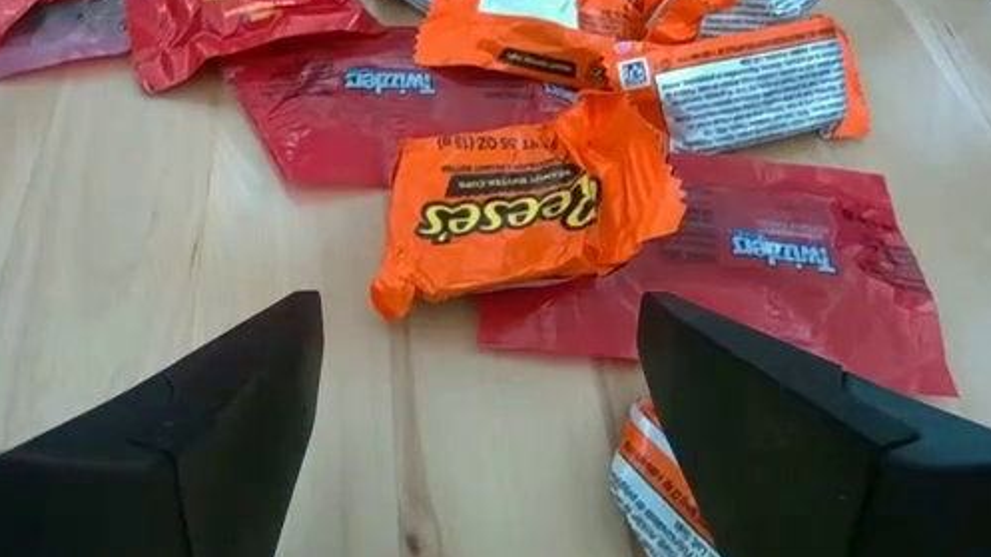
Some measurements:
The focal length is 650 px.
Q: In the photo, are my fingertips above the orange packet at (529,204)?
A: no
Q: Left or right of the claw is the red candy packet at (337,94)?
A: left
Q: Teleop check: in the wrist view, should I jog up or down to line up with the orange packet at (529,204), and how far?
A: up 3mm
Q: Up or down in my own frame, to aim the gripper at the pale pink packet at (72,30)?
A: up
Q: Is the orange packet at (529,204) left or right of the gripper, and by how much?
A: right 12mm
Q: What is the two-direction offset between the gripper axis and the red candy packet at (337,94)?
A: left 38mm, up 24mm
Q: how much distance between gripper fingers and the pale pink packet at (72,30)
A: 163mm
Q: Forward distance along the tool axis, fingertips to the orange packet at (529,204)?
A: 51mm
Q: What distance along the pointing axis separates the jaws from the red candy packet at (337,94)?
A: 85mm
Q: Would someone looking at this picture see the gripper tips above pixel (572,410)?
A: yes
